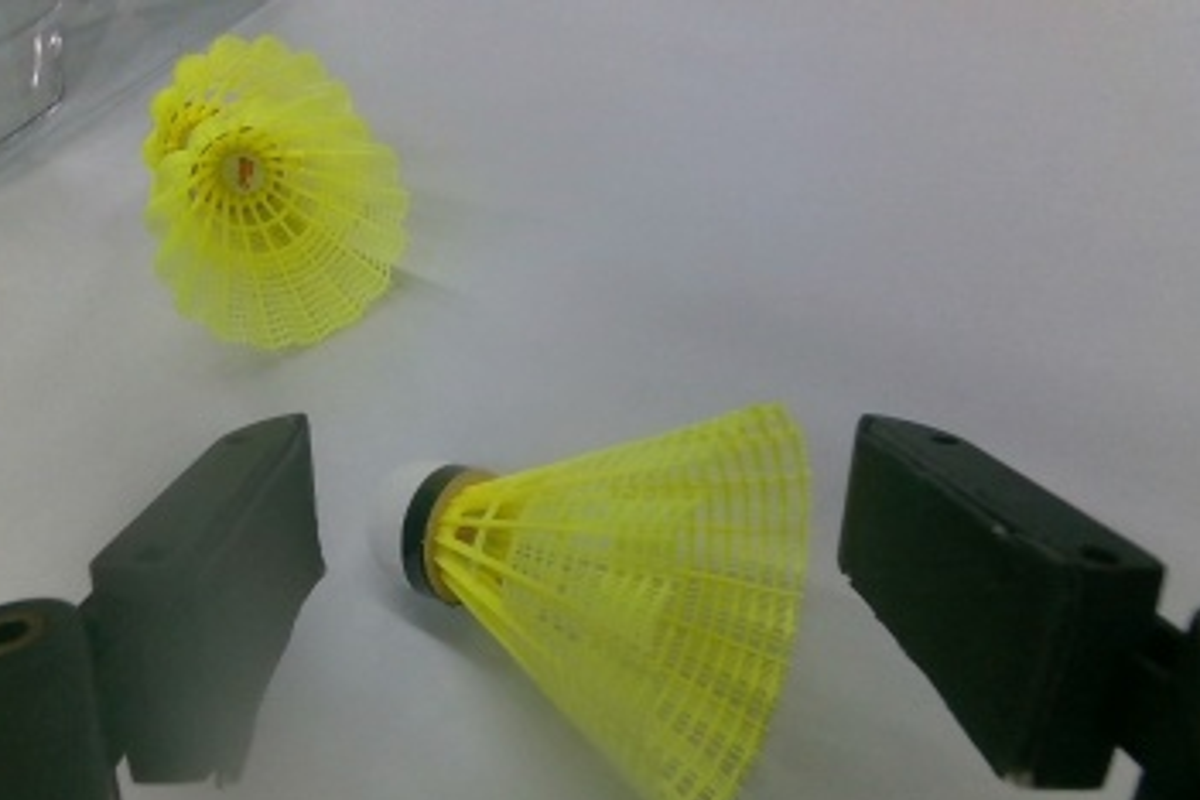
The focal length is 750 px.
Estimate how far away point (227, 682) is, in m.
0.075
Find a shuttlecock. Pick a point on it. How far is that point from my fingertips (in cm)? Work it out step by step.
Where the fingertips would meet: pixel (570, 452), depth ≈ 11.2 cm
Shuttlecock: pixel (278, 196), depth ≈ 22.4 cm
Forward = object depth - fingertip depth = 22.4 - 11.2 = 11.2 cm
Right of the fingertips ≈ -7.9 cm
Down from the fingertips ≈ -7.1 cm
Distance = √(forward² + right² + down²) = √(11.2² + (-7.9)² + (-7.1)²) = 15.4 cm
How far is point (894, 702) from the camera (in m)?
0.132
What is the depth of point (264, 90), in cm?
20.3
